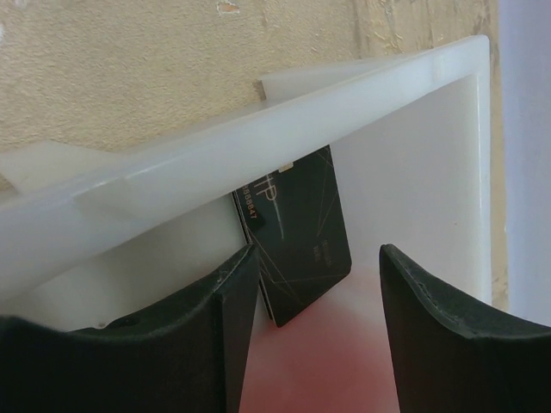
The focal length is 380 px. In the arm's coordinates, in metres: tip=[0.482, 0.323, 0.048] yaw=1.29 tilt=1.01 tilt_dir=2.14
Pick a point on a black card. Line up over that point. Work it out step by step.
Black card: pixel (289, 206)
Going straight down, the gripper lands at: (278, 239)
Gap right in the image ≈ 0.006 m
Gap up in the image ≈ 0.014 m
Image right, in the arm's axes = (cos(yaw), sin(yaw)) = (cos(1.29), sin(1.29)) = (0.277, 0.961)
Image up, in the arm's axes = (-sin(yaw), cos(yaw)) = (-0.961, 0.277)
Move = gap right * image right + gap up * image up = 0.006 * (0.277, 0.961) + 0.014 * (-0.961, 0.277) = (-0.012, 0.010) m
Goal = tip + move = (0.482, 0.323) + (-0.012, 0.010) = (0.470, 0.333) m
Distance to move = sqrt((-0.012)^2 + 0.010^2) = 0.016 m
Lined up before the move (within 0.02 m)? 0.016 < 0.02, so yes
